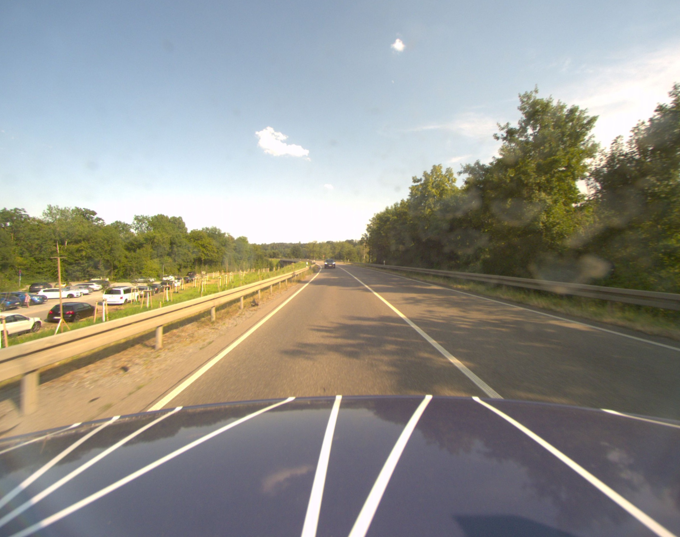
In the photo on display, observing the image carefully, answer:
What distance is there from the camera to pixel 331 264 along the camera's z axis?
148ft

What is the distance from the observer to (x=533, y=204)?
38.7 feet

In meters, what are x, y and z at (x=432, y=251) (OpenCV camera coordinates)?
(9.13, -1.68, 26.36)

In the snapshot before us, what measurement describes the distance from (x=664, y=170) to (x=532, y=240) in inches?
206

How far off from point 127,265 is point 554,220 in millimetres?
77233

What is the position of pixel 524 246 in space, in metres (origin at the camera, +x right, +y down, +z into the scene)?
(9.18, -1.08, 13.20)

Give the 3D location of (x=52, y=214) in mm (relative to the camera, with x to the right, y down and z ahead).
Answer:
(-65039, -12176, 59795)

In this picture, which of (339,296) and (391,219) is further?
(391,219)

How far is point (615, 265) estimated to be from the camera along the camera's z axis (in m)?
8.82

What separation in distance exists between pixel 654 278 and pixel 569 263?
2.36 meters

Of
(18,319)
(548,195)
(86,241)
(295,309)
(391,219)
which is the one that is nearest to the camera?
(295,309)

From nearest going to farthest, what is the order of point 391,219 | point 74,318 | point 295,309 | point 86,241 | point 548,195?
point 295,309
point 548,195
point 74,318
point 391,219
point 86,241

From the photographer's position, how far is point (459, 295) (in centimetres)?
1169

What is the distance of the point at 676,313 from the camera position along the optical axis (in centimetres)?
506

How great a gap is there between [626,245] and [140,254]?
269 feet

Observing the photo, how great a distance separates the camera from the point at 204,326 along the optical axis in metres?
6.69

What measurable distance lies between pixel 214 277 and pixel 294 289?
72.1 metres

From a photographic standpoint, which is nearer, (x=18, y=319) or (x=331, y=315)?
(x=331, y=315)

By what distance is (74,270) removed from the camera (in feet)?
201

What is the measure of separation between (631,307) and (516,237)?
27.3 ft

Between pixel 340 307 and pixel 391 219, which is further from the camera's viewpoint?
pixel 391 219

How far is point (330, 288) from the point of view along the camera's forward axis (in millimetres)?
15154

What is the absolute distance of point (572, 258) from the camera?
10.8 m
